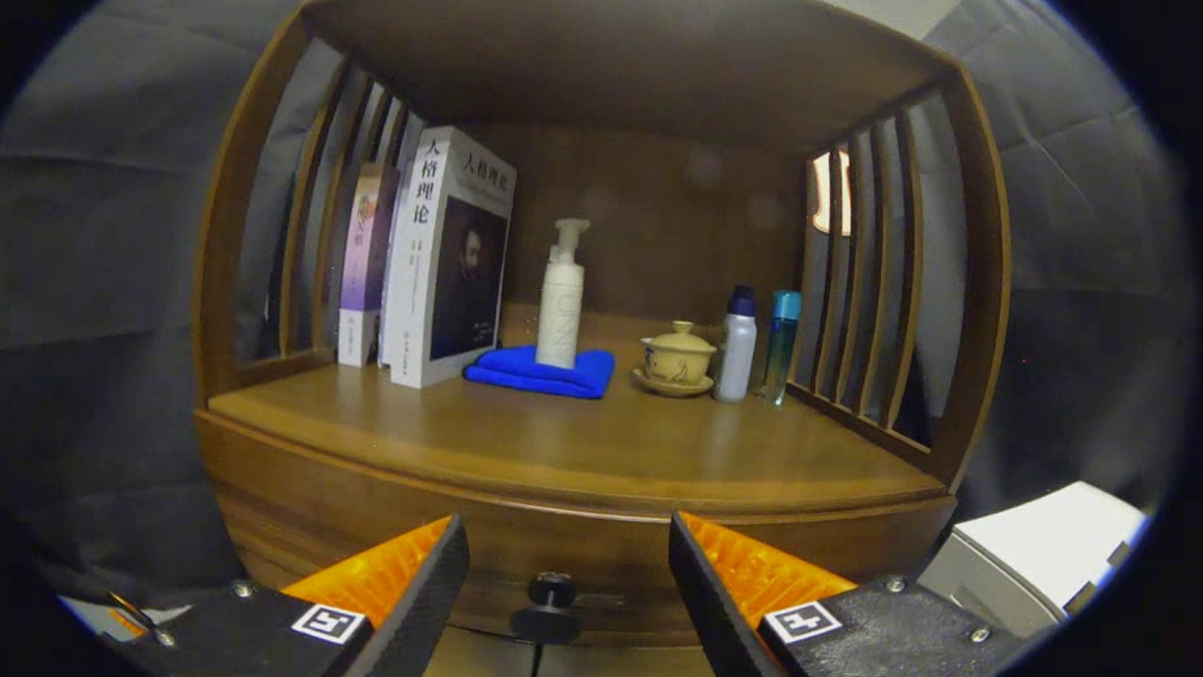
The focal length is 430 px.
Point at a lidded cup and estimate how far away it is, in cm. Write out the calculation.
Location: (678, 356)
Endpoints: (642, 354), (711, 363)
Apparent size = sqrt((711 - 642)^2 + (363 - 354)^2) = 70 px
Actual size: about 7.2 cm
Depth = focal length * actual size / apparent size = 430 * 7.2 / 70 = 44.2 cm
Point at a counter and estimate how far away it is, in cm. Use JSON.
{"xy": [581, 448], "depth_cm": 27.2}
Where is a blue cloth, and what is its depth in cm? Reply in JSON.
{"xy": [542, 373], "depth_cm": 40.8}
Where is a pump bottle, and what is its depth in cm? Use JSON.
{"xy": [562, 297], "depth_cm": 44.1}
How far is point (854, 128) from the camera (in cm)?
33.7
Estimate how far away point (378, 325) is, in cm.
41.7
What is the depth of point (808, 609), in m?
0.064
